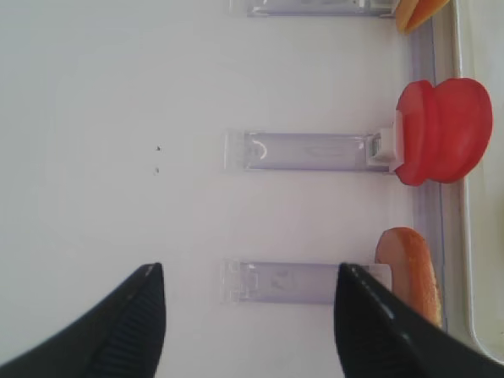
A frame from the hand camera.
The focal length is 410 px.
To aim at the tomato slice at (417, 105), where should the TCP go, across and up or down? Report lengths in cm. Go 12.3 cm right and 1.4 cm up.
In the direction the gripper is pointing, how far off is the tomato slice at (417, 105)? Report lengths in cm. Roughly 19.6 cm.
